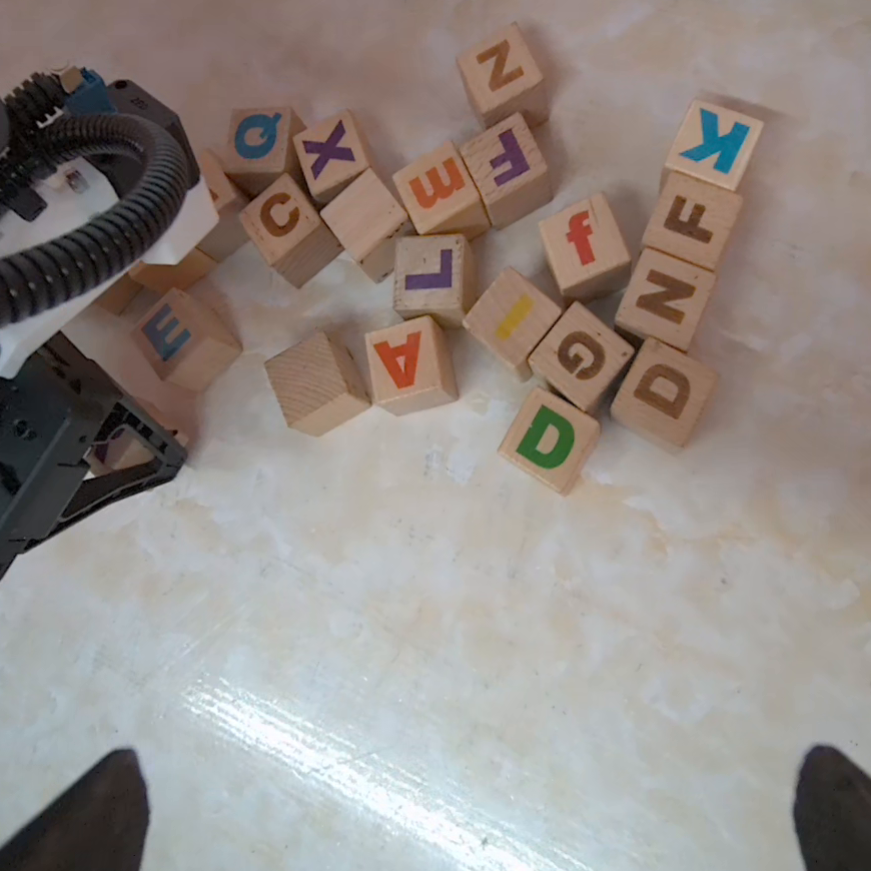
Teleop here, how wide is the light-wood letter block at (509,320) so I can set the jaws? 0.029 m
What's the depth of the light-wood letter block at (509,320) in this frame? 0.265 m
